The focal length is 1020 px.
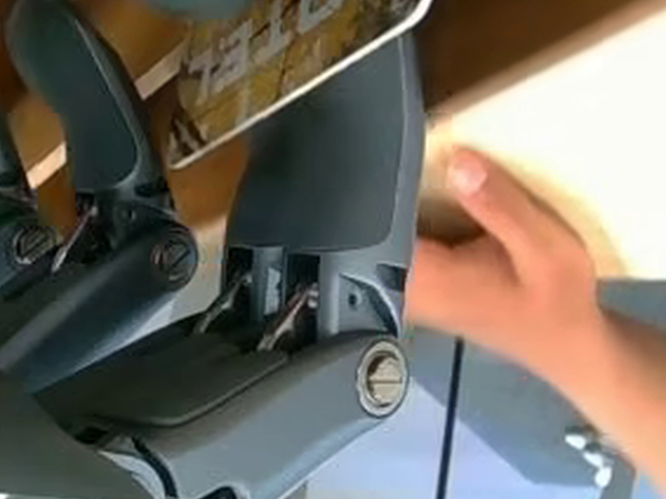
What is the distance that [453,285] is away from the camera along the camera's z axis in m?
0.426

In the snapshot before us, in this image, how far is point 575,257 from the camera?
0.422 meters

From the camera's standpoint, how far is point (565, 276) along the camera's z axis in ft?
1.397

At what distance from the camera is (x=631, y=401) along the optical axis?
480 millimetres

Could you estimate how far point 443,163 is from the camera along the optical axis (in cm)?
38.8
